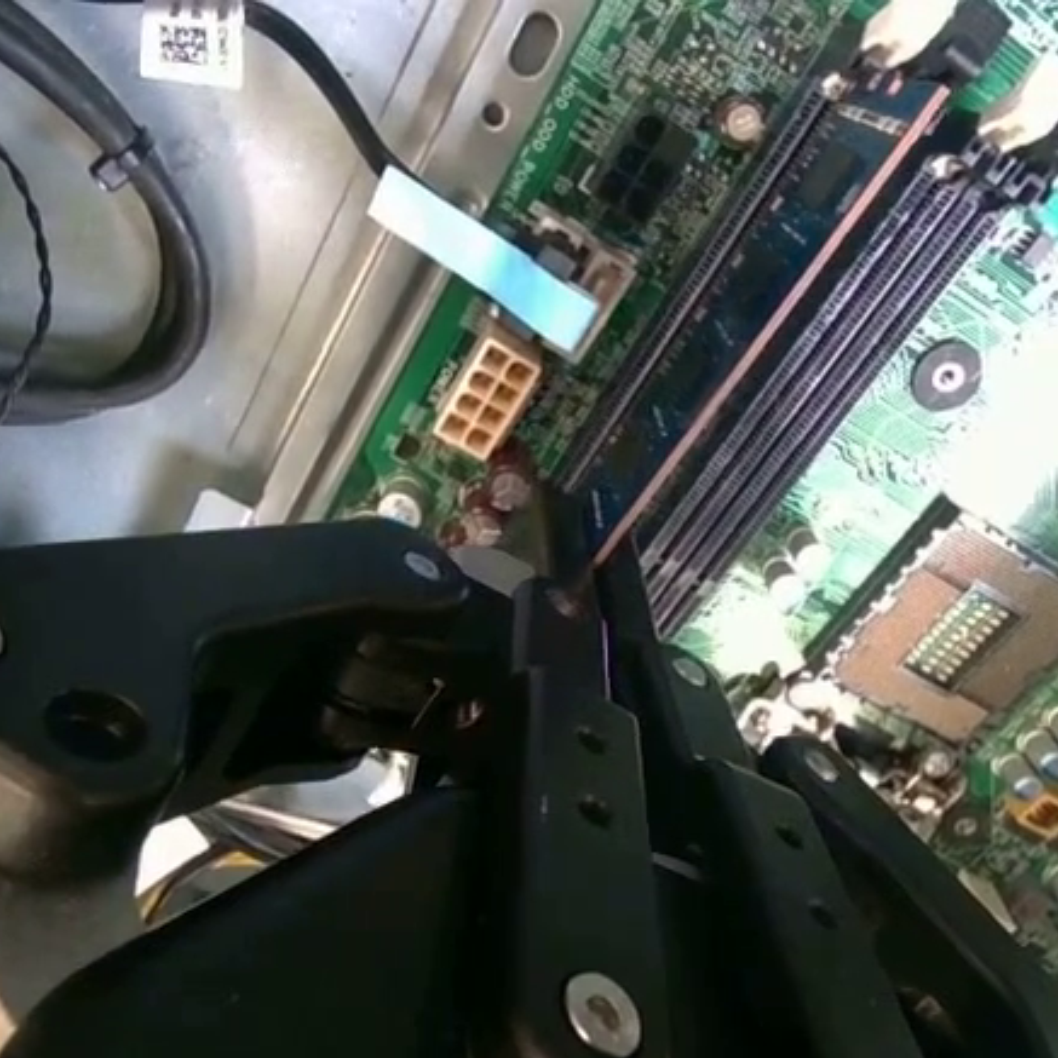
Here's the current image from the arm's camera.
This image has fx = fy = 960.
grip width for the processor chip near (974, 618): 39mm
distance from camera to the processor chip near (974, 618): 185mm
